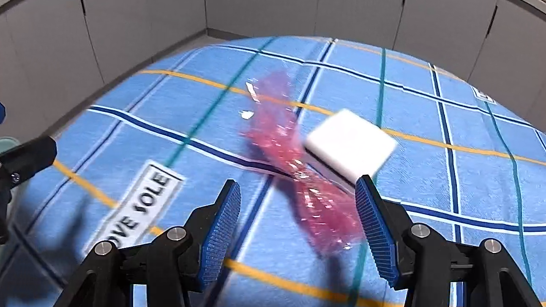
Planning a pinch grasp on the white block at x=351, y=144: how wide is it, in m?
From the image, the width of the white block at x=351, y=144 is estimated at 0.057 m.
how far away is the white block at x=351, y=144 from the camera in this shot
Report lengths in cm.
From the viewpoint of this photo, the white block at x=351, y=144 is 19.1 cm away.
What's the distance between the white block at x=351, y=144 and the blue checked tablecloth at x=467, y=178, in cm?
Measured point to point, the white block at x=351, y=144 and the blue checked tablecloth at x=467, y=178 are 12.3 cm apart.
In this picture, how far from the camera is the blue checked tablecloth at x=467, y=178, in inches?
From the lens, the blue checked tablecloth at x=467, y=178 is about 7.8 in away.
